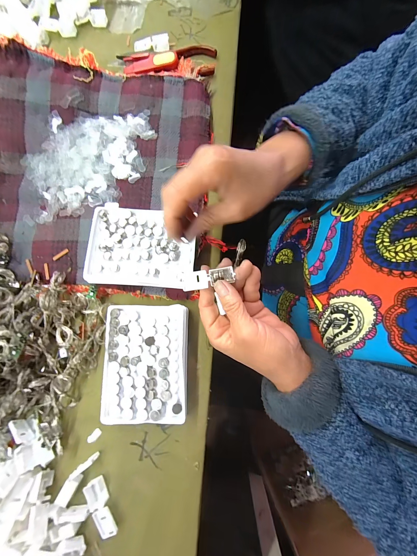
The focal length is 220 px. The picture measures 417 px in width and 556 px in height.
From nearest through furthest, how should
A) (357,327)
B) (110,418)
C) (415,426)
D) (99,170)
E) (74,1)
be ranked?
(415,426) → (357,327) → (110,418) → (99,170) → (74,1)

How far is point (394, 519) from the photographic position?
211 mm

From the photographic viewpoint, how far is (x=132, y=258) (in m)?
0.271

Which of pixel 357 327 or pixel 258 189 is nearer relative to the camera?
pixel 258 189

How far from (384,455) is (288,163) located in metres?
0.298

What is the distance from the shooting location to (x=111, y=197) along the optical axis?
0.990ft

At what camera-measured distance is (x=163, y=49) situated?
36.3 cm

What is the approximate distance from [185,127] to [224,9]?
0.825ft

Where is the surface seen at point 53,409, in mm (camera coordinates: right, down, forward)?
(-187, 158, 270)

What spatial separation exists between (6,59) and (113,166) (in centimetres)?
19.2

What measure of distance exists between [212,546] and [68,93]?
129.8 cm

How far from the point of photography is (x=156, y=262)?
269 millimetres

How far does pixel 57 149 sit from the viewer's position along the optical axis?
304 millimetres

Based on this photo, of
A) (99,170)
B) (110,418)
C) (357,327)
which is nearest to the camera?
(357,327)

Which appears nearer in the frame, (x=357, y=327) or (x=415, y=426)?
(x=415, y=426)

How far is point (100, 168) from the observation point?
0.303 metres

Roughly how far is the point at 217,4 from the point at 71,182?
15.46 inches

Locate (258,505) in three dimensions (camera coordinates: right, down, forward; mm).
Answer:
(122, 551, 544)

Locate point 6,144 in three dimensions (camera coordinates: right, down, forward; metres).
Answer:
(-0.268, -0.177, 0.297)

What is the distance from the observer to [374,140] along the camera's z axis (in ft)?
0.714

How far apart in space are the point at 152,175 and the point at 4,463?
0.369 metres

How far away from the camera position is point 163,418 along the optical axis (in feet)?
0.807

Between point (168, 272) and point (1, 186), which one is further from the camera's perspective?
point (1, 186)
